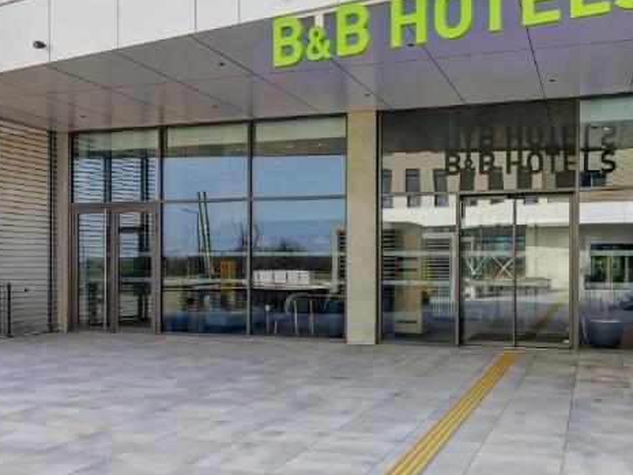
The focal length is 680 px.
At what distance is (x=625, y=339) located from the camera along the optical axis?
11.6 meters

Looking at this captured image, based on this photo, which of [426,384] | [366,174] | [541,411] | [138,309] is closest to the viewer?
[541,411]

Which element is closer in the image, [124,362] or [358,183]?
[124,362]

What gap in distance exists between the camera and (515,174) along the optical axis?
12346 mm

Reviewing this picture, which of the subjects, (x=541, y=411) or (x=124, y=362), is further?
(x=124, y=362)

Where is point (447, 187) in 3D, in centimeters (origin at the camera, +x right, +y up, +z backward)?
(246, 93, -1277)

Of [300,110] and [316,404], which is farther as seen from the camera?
[300,110]

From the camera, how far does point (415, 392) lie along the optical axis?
27.5 ft

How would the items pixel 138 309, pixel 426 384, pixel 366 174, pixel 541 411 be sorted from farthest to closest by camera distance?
1. pixel 138 309
2. pixel 366 174
3. pixel 426 384
4. pixel 541 411

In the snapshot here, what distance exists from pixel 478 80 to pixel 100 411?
7.42 metres

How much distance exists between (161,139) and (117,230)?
2.31 m

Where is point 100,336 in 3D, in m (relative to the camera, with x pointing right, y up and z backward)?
(-4.62, -2.15, -14.86)

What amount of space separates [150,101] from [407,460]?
9477 mm

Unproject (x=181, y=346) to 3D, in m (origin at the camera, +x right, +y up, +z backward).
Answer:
(-2.55, -2.09, -13.14)

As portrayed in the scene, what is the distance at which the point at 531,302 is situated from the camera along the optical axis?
39.9ft

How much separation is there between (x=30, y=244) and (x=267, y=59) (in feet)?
28.0

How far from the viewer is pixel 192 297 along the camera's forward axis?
1483cm

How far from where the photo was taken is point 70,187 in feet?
53.3

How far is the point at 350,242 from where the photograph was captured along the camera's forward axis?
13247mm

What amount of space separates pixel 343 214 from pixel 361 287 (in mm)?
1492

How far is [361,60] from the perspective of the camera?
990 cm

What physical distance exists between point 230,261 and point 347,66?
5666 millimetres

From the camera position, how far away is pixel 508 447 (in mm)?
5877
